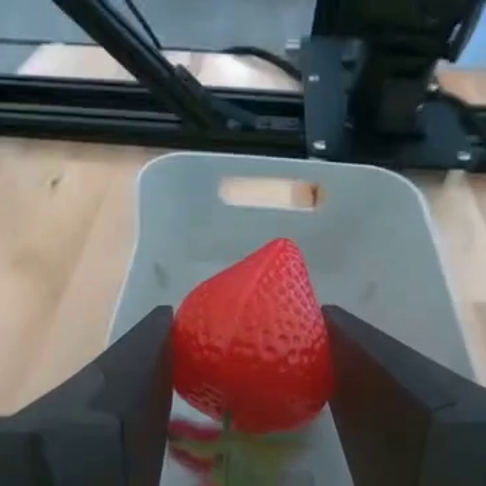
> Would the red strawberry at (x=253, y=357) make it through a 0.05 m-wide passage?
Yes.
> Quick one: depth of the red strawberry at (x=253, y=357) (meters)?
Around 0.09 m.
